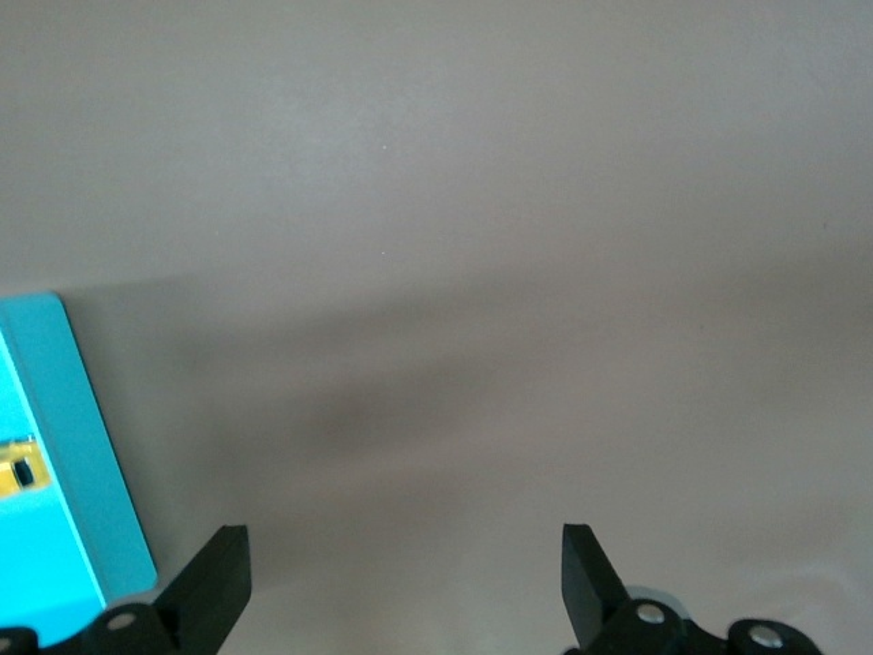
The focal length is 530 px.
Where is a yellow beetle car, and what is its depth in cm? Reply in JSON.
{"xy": [22, 463], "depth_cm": 45.6}
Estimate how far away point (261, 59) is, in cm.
44.1
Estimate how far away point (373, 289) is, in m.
0.501
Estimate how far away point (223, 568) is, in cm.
13.2
